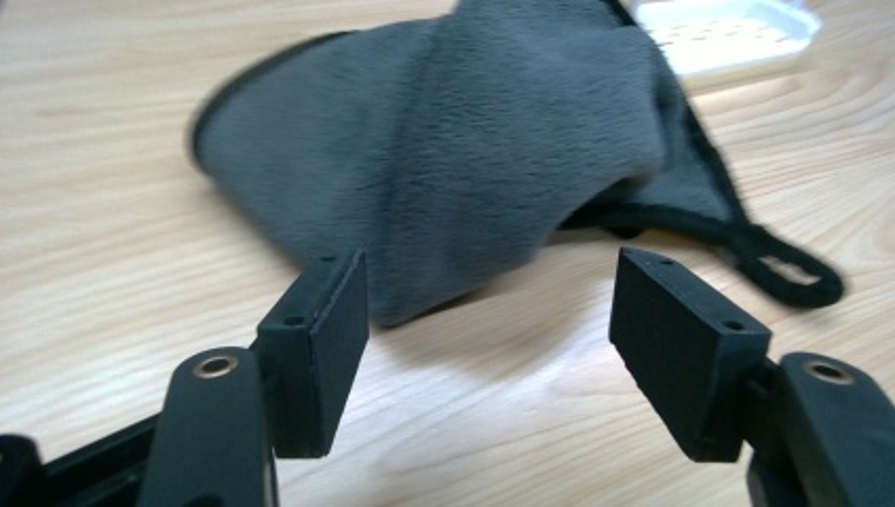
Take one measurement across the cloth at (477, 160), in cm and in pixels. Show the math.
Actual span ≈ 22.1 cm
Endpoints: (204, 173), (719, 150)
Span in the image = √((719 − 204)² + (173 − 150)²) = 516 px
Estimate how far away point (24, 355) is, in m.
0.145
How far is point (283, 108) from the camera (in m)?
0.182
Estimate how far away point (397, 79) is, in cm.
16.6
